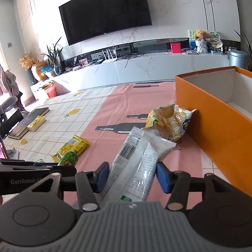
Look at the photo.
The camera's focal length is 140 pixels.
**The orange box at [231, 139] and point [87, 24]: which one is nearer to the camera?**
The orange box at [231, 139].

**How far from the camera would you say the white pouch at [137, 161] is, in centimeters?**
14.4 cm.

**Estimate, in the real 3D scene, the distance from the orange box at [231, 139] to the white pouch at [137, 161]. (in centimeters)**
14.1 cm.

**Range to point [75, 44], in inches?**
74.6 in.

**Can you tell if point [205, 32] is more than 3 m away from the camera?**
No.

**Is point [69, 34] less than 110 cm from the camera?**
No.

